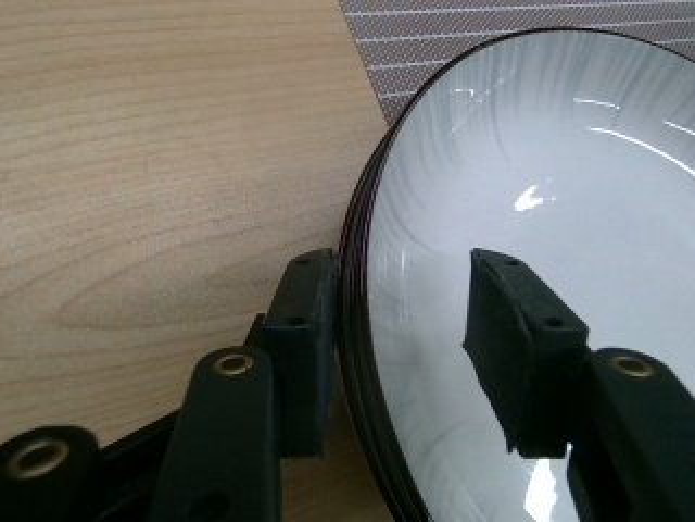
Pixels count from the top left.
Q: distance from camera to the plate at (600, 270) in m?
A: 0.163m
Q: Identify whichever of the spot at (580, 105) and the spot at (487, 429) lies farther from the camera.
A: the spot at (580, 105)
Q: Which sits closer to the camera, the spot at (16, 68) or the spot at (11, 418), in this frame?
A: the spot at (11, 418)
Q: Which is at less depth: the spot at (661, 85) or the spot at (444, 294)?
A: the spot at (444, 294)
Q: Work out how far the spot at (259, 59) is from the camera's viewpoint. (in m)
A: 0.165m
